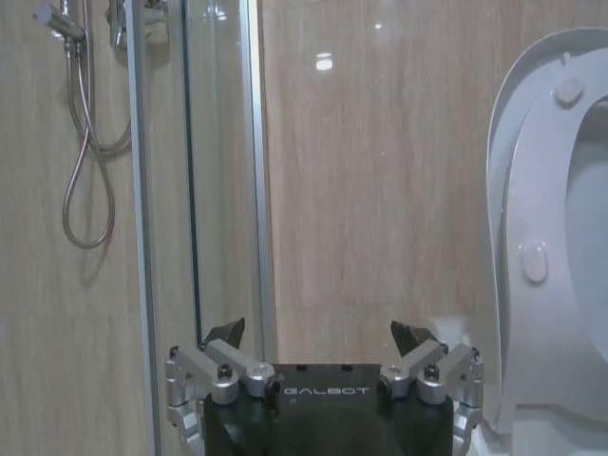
How far back from the lens is the spot at <340, 191>? (Unit: centimeters) Leave out the unit.
80.6
hey which is further back, the spot at <513, 159> or the spot at <376, 79>
spot at <376, 79>
Distance of the spot at <274, 180> from the lens? (Unit: centimeters) Leave out the unit.
82.5
Hey, which is nearer the camera, the spot at <576, 94> or the spot at <449, 143>?
spot at <576, 94>
From the spot at <340, 191>, how far is the spot at <449, 143>? (Unit: centimeters) Leave out the unit.
29.1
Q: distance between the spot at <513, 159> and the spot at <576, 94>? (Unit: centimeters) Leave out the unit.
14.6
Quick one: depth of the spot at <114, 104>? (Unit: centimeters) Leave out the unit.
90.1
